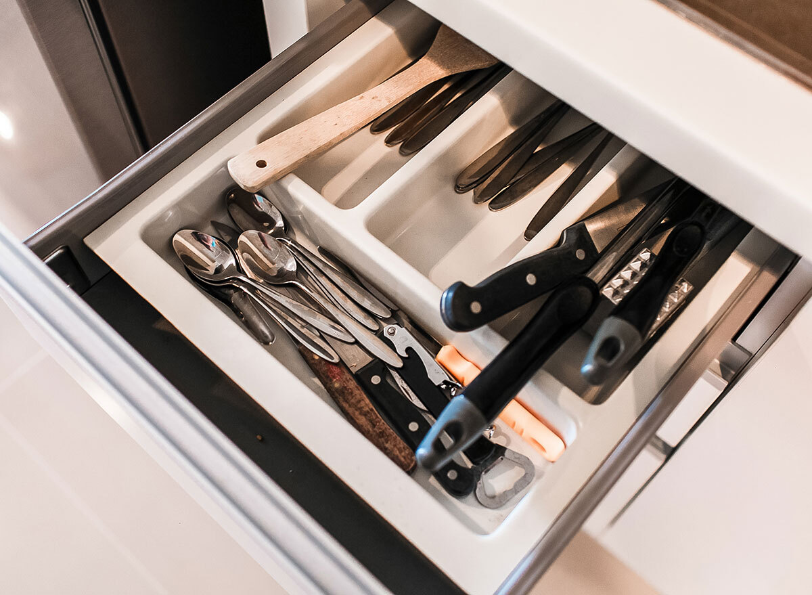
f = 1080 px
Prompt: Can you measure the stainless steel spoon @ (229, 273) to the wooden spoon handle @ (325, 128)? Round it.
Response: 12 cm

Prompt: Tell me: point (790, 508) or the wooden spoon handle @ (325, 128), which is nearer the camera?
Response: the wooden spoon handle @ (325, 128)

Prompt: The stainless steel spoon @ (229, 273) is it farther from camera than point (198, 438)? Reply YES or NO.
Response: YES

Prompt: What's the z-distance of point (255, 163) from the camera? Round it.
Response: 70 cm

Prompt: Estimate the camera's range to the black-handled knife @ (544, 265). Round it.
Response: 64 cm

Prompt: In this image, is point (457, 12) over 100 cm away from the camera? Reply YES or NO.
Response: NO

